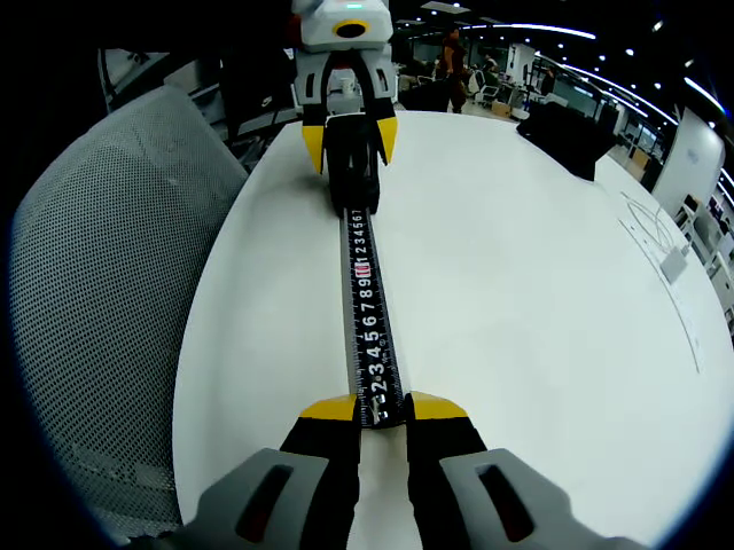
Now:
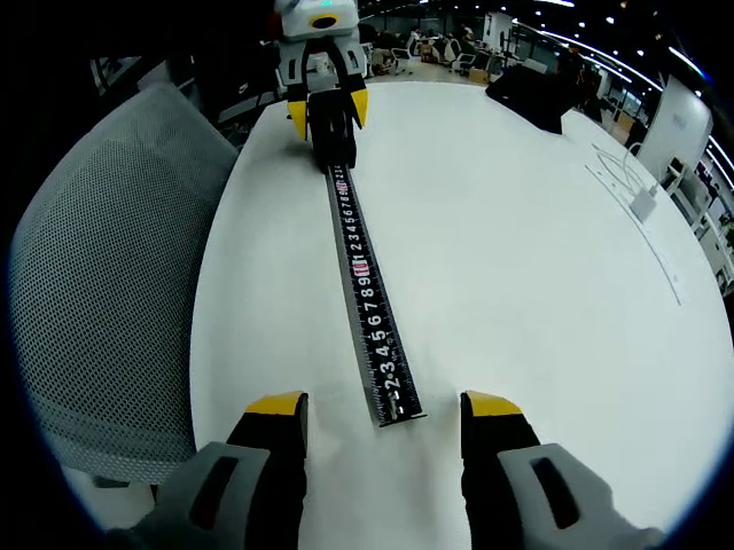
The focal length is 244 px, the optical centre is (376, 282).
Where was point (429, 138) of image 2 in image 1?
[461, 180]
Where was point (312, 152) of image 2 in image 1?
[327, 187]
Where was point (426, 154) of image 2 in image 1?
[457, 200]
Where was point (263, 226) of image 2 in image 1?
[262, 273]
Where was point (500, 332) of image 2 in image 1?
[525, 433]
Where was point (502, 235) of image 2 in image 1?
[539, 312]
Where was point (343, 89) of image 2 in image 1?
[368, 115]
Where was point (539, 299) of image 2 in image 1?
[570, 390]
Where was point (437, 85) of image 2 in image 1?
[466, 118]
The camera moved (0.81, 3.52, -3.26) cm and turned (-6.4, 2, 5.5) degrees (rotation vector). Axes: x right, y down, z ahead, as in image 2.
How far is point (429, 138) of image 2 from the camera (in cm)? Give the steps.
Match in image 1: (461, 180)
Lens distortion: too large to triangulate
Depth by eye ≈ 28.8 cm
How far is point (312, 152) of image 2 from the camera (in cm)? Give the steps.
Match in image 1: (327, 187)
Lens distortion: too large to triangulate
Depth by eye ≈ 27.7 cm
